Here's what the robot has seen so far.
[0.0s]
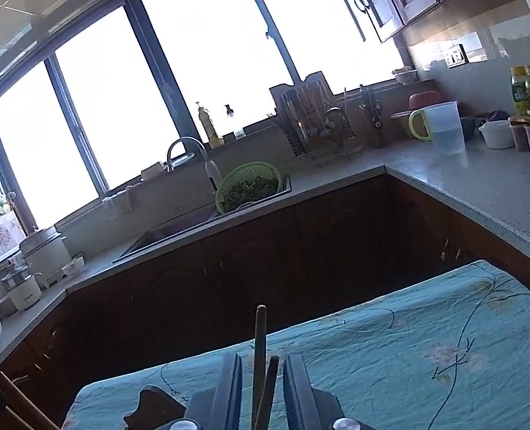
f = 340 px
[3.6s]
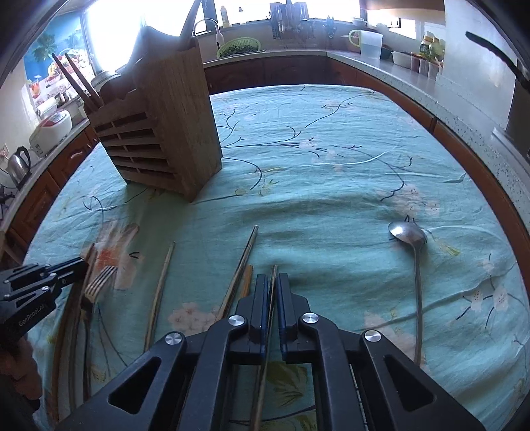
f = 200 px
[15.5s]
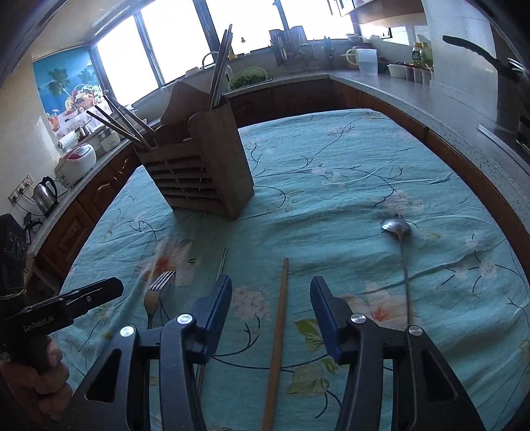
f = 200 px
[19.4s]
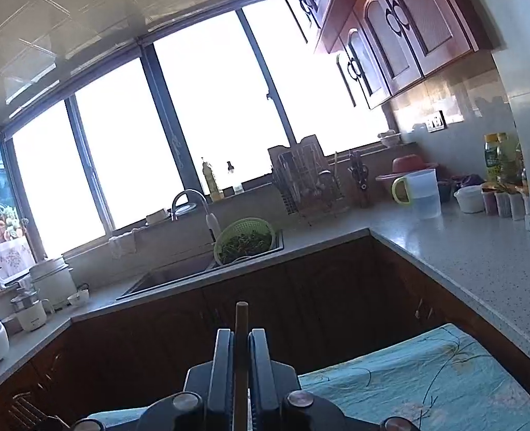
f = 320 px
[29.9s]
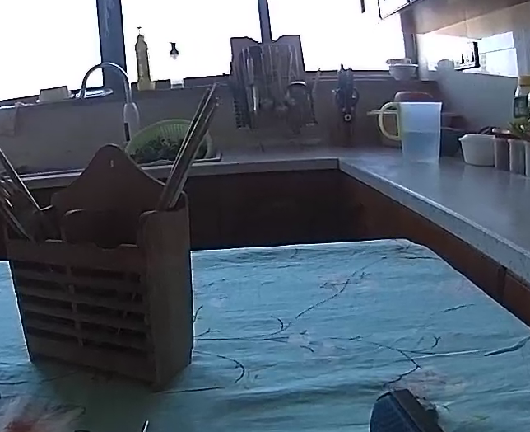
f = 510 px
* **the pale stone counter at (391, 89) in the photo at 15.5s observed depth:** 0.5 m
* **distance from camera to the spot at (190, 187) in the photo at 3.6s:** 0.2 m
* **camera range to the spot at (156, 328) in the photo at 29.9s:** 0.4 m
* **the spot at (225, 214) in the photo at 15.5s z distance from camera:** 0.3 m
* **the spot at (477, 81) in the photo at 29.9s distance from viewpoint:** 1.6 m
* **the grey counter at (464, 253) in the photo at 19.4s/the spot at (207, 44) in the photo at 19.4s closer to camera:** the grey counter at (464, 253) in the photo at 19.4s
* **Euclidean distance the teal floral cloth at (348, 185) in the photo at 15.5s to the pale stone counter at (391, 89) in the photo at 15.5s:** 0.5 m
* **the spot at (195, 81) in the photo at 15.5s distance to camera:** 1.4 m
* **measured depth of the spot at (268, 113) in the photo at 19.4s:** 1.9 m
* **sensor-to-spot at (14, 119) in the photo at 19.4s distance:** 1.9 m
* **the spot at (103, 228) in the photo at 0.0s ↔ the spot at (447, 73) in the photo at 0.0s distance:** 2.0 m
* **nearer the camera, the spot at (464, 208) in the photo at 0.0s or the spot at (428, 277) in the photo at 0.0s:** the spot at (464, 208) in the photo at 0.0s
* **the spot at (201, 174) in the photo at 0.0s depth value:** 1.7 m
